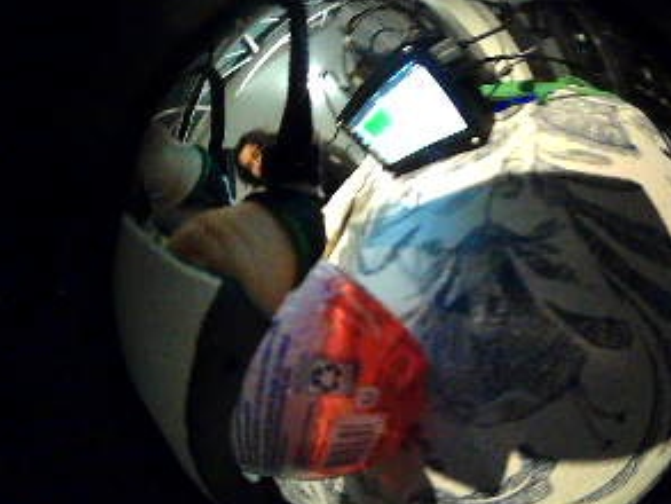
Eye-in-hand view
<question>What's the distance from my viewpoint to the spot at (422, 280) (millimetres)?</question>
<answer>94</answer>
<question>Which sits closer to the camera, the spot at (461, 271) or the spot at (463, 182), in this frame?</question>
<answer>spot at (461, 271)</answer>
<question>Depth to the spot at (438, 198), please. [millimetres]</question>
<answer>121</answer>
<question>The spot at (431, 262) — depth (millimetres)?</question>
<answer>95</answer>
